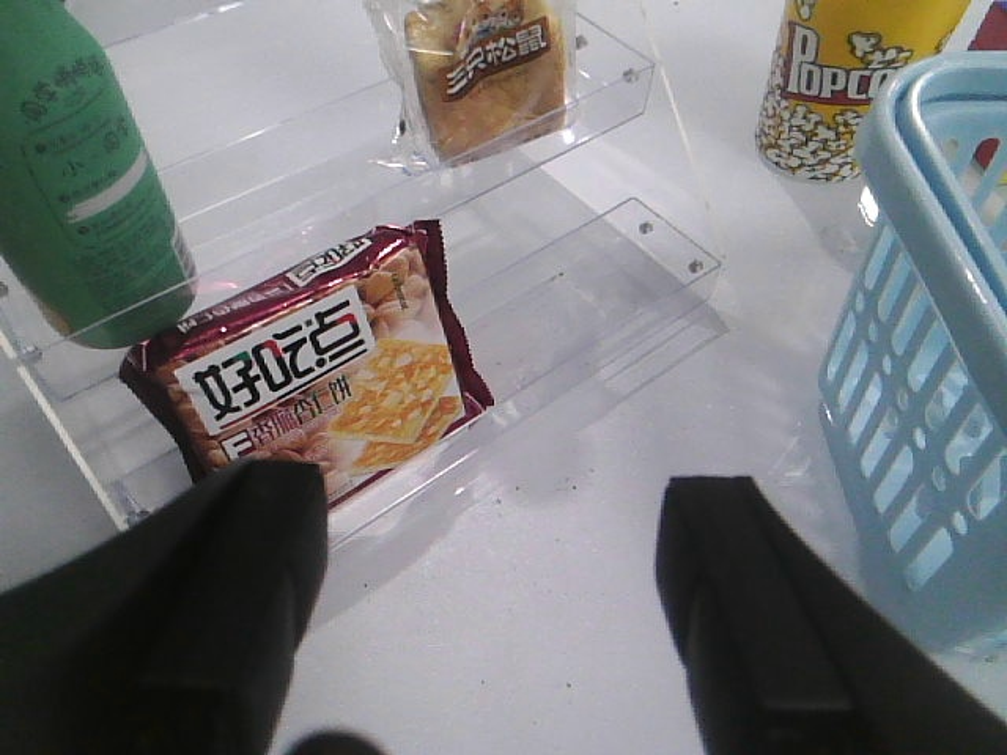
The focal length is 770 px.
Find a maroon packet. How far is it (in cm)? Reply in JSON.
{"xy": [334, 365], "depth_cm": 34.0}
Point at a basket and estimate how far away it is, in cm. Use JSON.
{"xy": [914, 368], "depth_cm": 32.4}
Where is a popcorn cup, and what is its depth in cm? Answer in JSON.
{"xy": [841, 47], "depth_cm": 48.3}
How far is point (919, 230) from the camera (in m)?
0.275
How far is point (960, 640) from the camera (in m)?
0.340
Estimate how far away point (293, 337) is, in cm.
32.3
